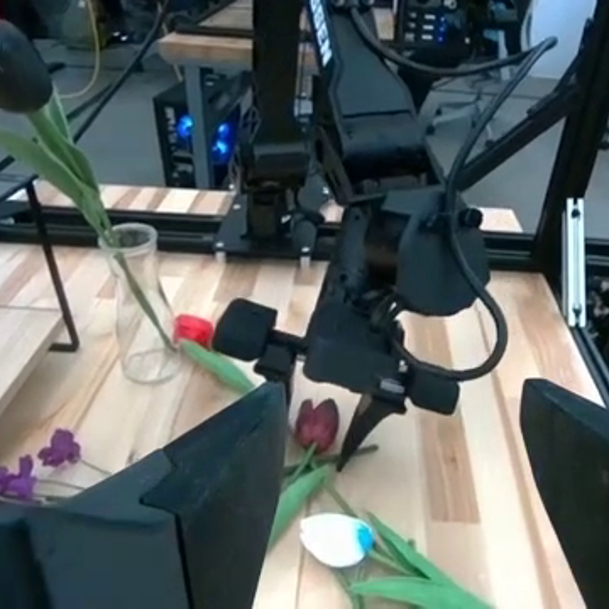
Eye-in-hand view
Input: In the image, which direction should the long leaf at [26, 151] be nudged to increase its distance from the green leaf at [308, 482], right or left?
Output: left
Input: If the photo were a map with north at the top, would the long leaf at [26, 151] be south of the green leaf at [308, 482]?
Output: no
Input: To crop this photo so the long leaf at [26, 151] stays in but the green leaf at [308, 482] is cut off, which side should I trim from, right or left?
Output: right
